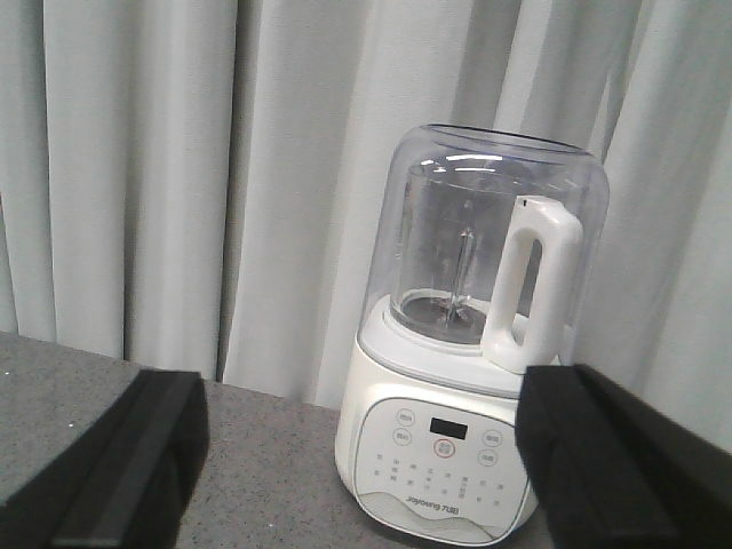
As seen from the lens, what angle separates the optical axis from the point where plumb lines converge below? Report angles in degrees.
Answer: 70
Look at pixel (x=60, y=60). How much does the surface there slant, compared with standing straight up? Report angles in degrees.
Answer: 0
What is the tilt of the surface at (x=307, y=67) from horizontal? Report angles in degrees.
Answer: 89
